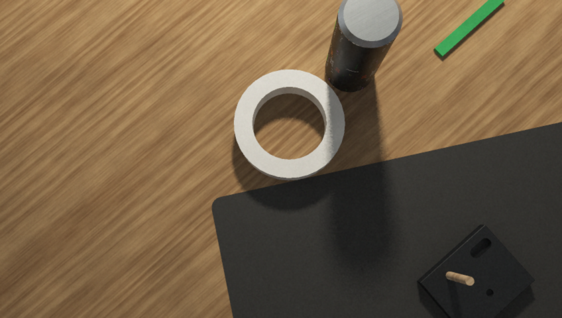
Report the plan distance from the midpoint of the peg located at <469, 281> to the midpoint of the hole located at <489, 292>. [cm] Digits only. 4.2
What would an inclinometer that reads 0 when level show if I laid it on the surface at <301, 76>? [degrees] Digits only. 0
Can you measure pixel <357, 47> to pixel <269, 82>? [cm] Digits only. 12.7
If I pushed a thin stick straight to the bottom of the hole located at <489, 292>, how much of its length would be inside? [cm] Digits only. 0.4
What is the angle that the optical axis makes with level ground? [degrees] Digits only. 81
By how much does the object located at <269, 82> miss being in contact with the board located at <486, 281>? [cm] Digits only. 14.8
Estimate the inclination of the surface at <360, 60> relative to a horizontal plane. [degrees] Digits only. 90
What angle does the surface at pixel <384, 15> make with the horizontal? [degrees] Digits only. 0
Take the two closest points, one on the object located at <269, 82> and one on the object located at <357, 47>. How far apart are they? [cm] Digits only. 0.9
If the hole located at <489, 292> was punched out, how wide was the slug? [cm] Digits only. 0.8
